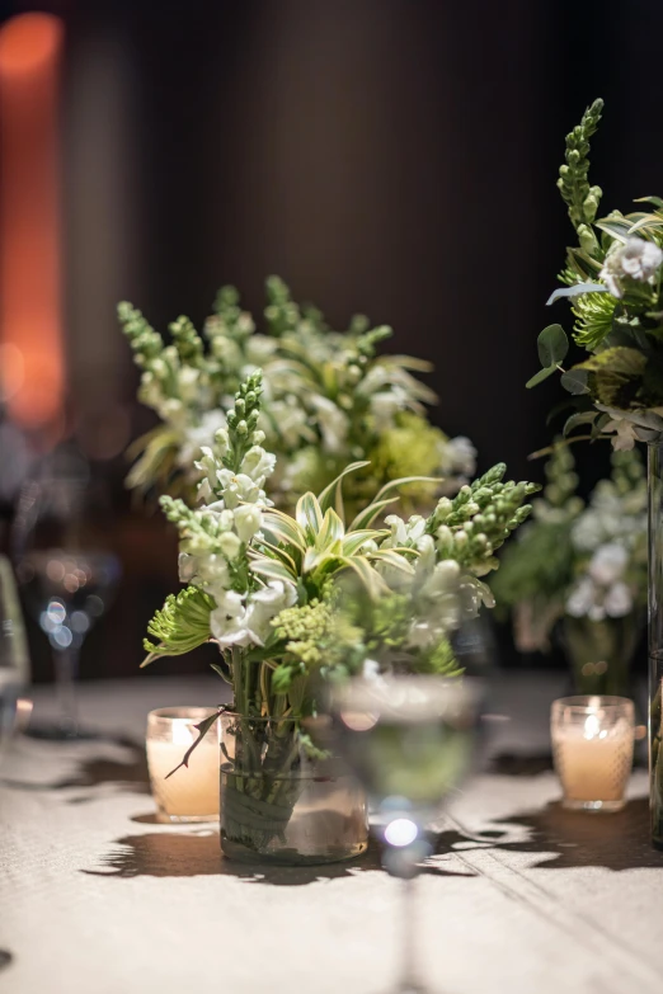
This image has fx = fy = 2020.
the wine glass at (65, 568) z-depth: 1.68 m
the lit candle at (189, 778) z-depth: 1.35 m
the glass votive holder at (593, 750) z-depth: 1.39 m
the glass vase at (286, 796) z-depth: 1.22 m
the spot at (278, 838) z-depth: 1.23 m
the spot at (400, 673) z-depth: 1.05 m
